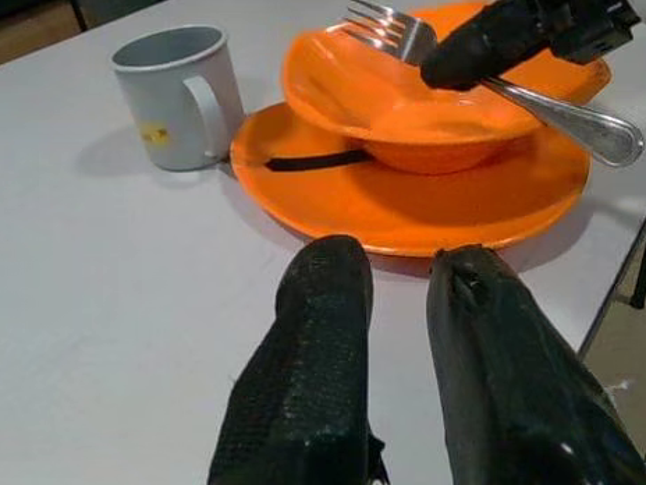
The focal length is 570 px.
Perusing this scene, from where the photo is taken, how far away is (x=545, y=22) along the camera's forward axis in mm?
232

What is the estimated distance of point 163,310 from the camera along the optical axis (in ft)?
0.96

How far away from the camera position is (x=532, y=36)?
241mm

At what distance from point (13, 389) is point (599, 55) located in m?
0.30

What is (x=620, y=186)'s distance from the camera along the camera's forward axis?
30.3 cm

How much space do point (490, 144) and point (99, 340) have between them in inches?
8.77

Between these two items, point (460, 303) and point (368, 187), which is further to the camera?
point (368, 187)

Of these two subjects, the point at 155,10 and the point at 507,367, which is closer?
the point at 507,367

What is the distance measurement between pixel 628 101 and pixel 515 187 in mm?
133

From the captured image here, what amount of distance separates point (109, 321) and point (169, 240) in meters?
0.06

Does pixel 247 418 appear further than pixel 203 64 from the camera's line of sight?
No

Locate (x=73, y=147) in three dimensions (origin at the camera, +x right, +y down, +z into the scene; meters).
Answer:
(-0.196, -0.075, 0.449)

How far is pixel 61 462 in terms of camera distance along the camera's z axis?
23.5 centimetres

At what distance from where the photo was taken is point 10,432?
0.821 ft

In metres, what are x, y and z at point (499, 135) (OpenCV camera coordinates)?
(0.090, -0.054, 0.281)

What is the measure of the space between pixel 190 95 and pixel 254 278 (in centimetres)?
13.8

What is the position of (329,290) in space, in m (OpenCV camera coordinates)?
(0.001, 0.007, 0.077)

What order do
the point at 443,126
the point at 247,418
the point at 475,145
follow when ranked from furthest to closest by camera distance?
the point at 443,126 → the point at 475,145 → the point at 247,418

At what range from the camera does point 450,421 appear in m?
0.08

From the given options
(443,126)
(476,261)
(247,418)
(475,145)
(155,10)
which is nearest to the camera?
(247,418)

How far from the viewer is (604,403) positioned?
0.06 meters

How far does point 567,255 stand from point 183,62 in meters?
0.25

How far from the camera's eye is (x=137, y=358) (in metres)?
0.27
